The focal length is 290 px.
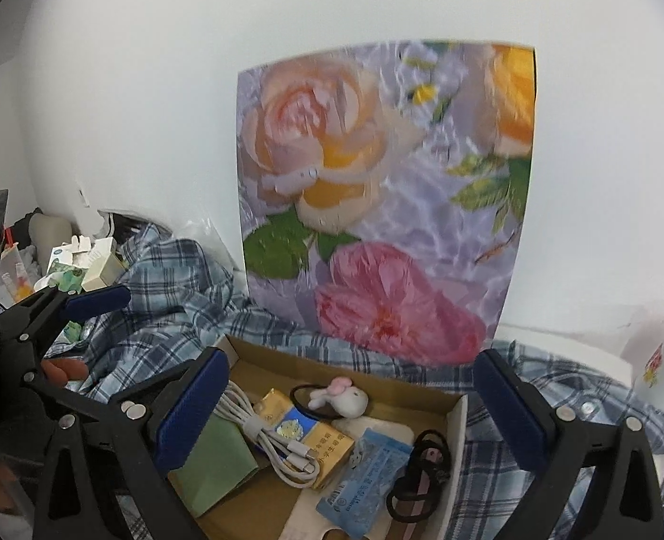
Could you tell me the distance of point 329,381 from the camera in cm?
24.8

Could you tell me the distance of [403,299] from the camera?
0.839 ft

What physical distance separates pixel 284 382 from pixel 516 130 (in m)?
0.294

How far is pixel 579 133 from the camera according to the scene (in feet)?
0.520

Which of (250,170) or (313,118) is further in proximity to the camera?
(250,170)

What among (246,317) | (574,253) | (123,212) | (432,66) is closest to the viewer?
(432,66)

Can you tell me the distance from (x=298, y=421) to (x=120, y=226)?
0.512 metres

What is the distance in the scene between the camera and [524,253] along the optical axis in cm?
24.1

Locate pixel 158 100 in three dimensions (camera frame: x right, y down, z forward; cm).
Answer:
(-27.9, -26.2, 34.0)

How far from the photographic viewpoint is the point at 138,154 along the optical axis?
1.392 feet

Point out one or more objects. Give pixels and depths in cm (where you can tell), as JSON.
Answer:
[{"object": "coiled white cable", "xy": [274, 442]}, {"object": "green cloth", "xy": [212, 461], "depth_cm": 17.2}, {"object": "open cardboard box", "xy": [457, 416], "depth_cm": 19.1}, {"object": "small plush bunny", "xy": [344, 399], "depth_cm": 21.0}]

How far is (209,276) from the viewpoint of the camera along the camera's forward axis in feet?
1.276

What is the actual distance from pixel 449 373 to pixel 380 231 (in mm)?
146

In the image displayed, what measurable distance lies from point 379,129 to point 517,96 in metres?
0.113

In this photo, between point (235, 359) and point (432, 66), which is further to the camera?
point (235, 359)

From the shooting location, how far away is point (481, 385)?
9.4 cm

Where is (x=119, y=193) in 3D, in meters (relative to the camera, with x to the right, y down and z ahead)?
(-0.494, -0.172, 0.524)

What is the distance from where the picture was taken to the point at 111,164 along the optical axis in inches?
19.38
